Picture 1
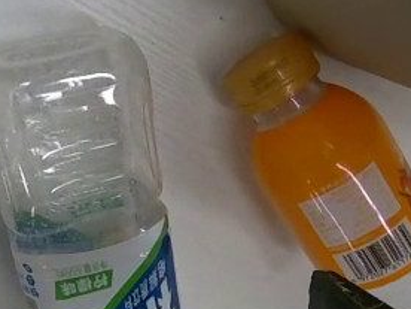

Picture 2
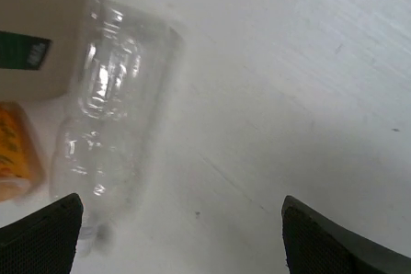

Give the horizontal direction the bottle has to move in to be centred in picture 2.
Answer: Right
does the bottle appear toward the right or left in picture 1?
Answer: Right
